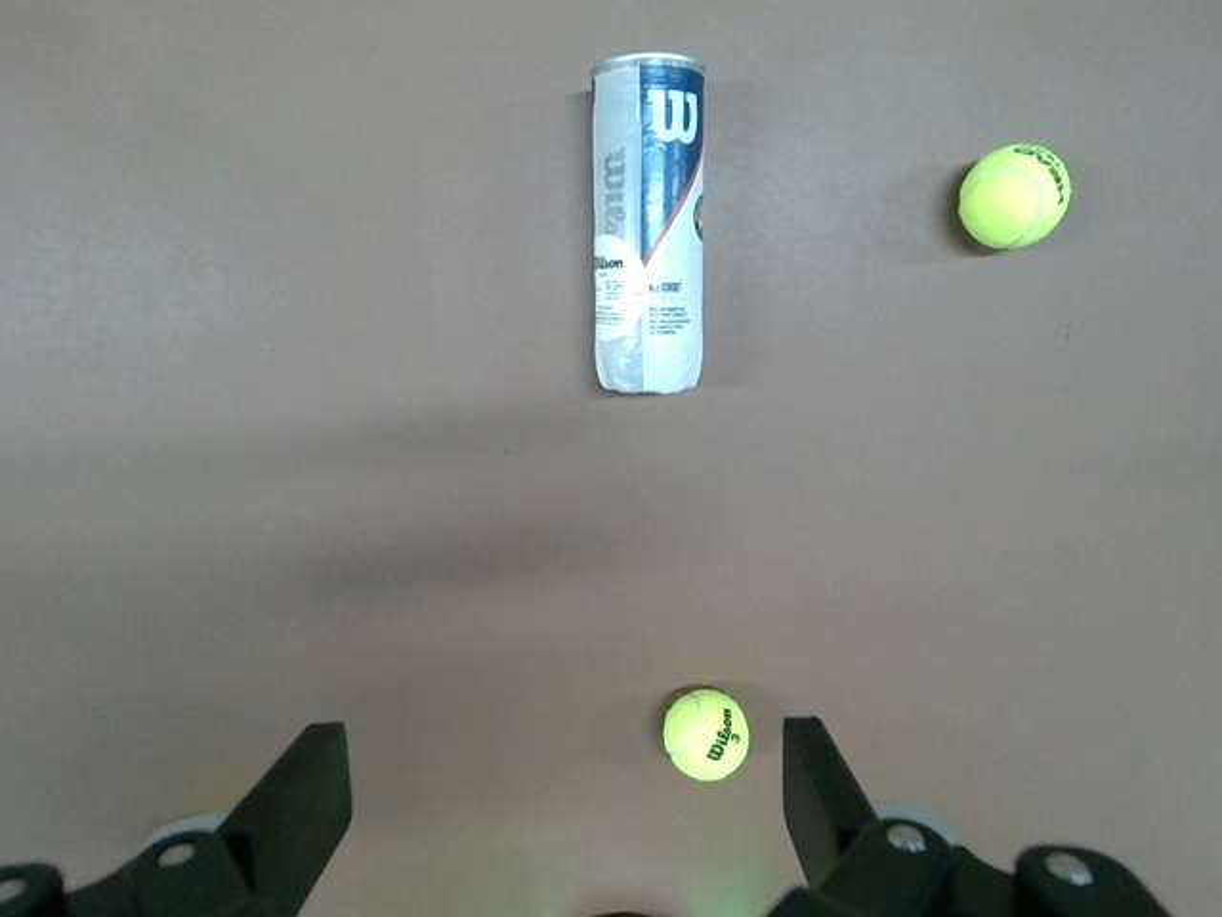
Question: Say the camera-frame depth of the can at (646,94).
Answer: Looks like 45.0 cm.

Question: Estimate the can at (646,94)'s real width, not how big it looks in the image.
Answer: Maybe 6.8 cm.

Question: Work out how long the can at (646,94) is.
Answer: I'd put the can at (646,94) at 20.7 cm.

